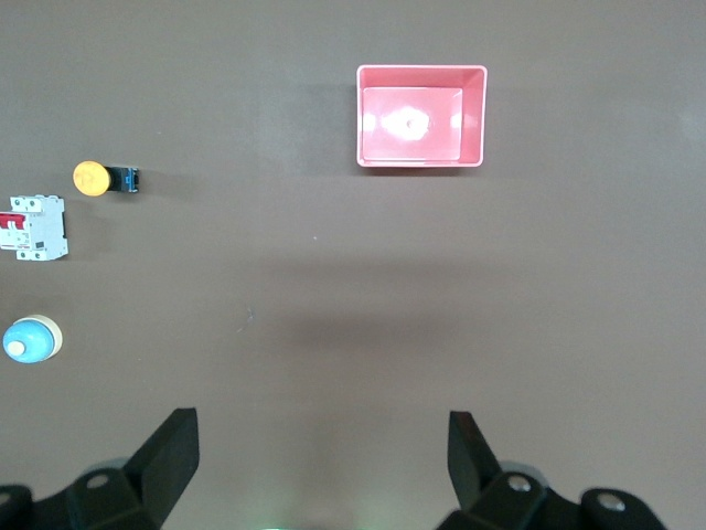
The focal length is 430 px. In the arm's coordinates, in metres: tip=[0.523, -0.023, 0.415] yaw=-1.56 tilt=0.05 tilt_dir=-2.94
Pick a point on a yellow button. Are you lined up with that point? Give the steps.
Yellow button: pixel (97, 178)
Spot straight below the gripper: (341, 258)
Error right in the picture: about -0.272 m
Error up in the picture: about 0.106 m
Picture right, in the arm's axes = (cos(yaw), sin(yaw)) = (cos(-1.56), sin(-1.56)) = (0.011, -1.000)
Picture up, in the arm's axes = (-sin(yaw), cos(yaw)) = (1.000, 0.011)
Move = error right * picture right + error up * picture up = -0.272 * (0.011, -1.000) + 0.106 * (1.000, 0.011) = (0.103, 0.273) m
Goal = tip + move = (0.523, -0.023) + (0.103, 0.273) = (0.626, 0.250) m
Length of the move = sqrt(0.103^2 + 0.273^2) = 0.292 m
Lined up (within 0.02 m)? 0.292 >= 0.02, so no
